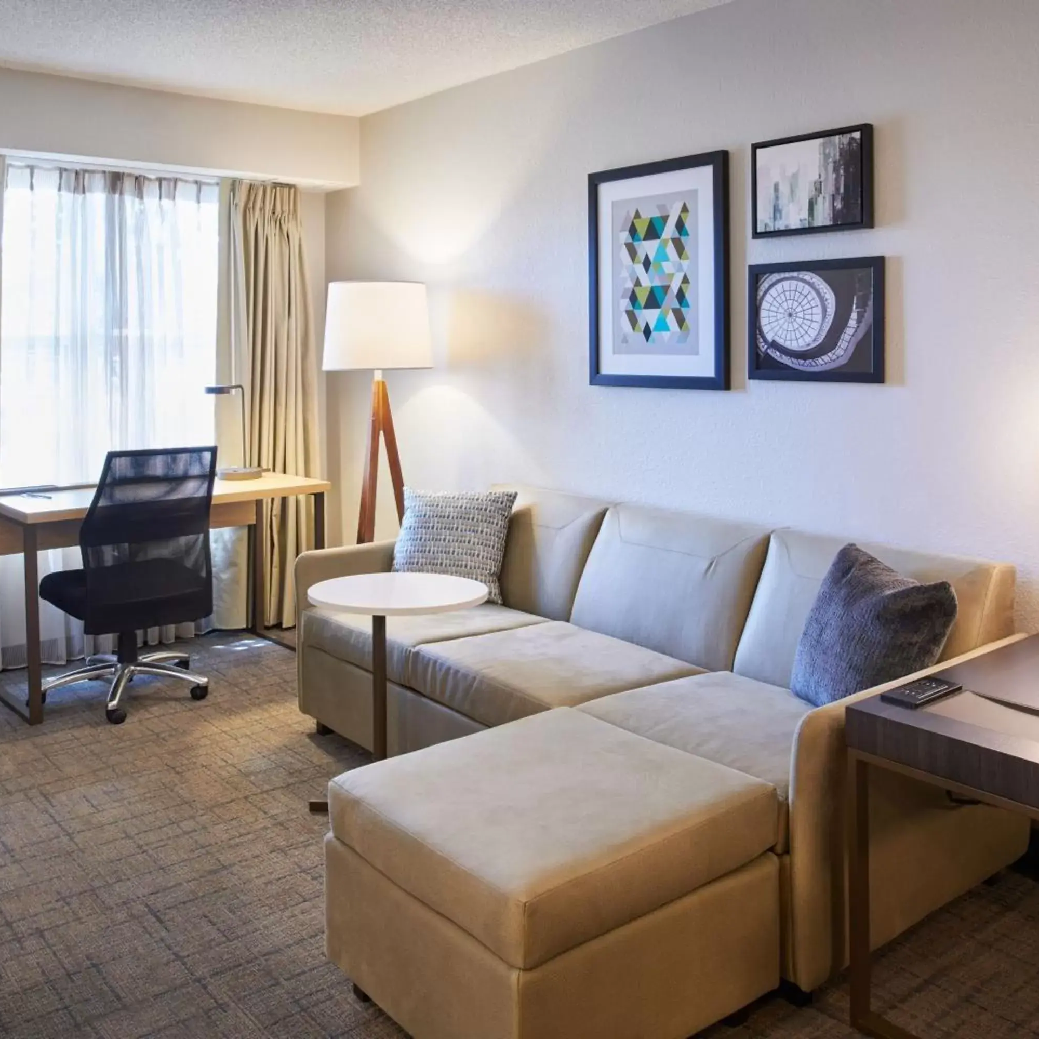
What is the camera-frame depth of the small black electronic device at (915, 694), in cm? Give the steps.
Edge pixels: (879, 696), (962, 687)
Actual size parallel to the image plane ~ 17.0 cm
Size in the image = sqrt((962 - 879)**2 + (696 - 687)**2) = 83 px
Focal length ~ 1110 px
Distance from the camera = focal length * actual size / size in the image = 1110 * 17.0 / 83 = 227.3 cm
